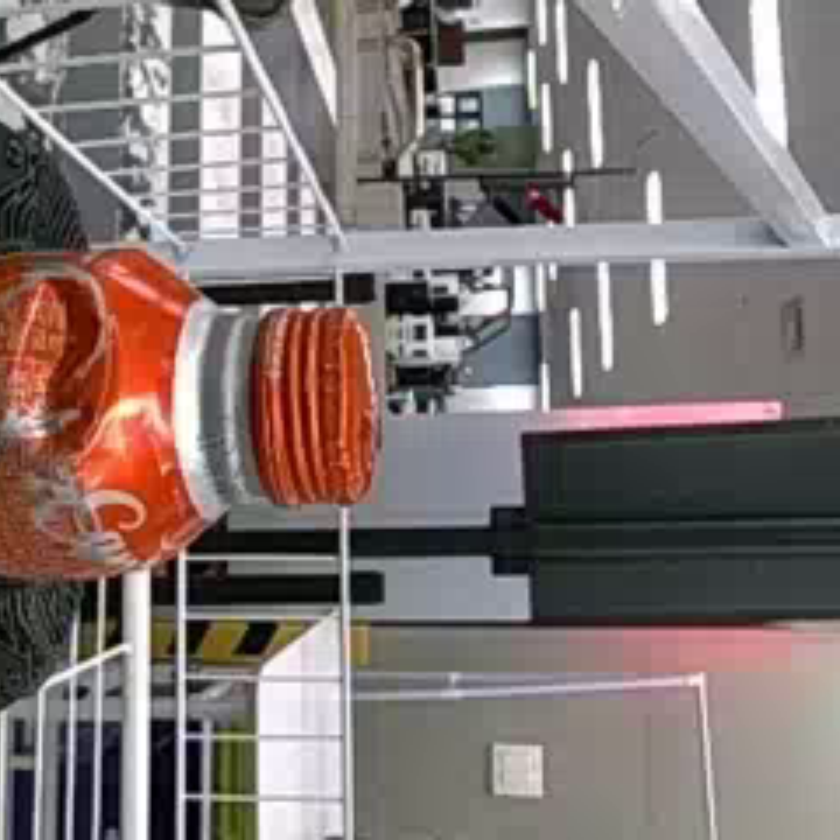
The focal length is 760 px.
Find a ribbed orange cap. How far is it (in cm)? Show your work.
Position in the image: (313, 358)
Edges: (315, 313), (315, 502)
Size in pixels = 502 − 313 = 189 px
Actual size ≈ 3.4 cm
Depth = focal length × actual size / size in pixels = 760 × 3.4 / 189 = 13.7 cm
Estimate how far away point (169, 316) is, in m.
0.133
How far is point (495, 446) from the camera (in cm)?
199.9
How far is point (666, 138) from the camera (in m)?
5.275
